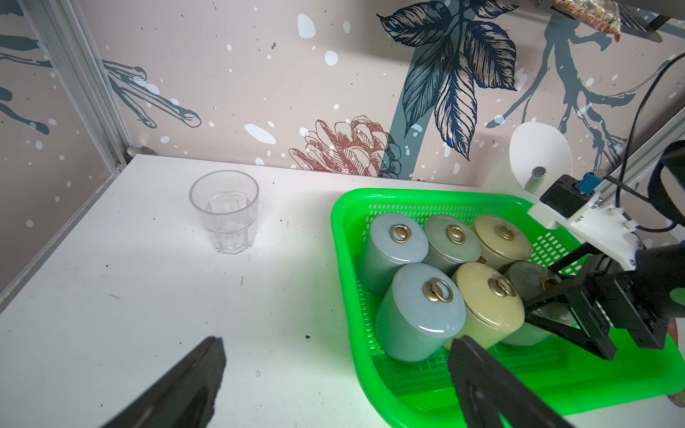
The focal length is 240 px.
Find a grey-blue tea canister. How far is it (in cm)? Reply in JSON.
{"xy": [422, 309], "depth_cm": 22.5}
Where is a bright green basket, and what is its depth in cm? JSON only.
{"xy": [424, 394], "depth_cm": 27.1}
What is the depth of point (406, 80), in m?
0.464
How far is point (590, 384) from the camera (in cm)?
23.2
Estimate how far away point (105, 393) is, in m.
0.229
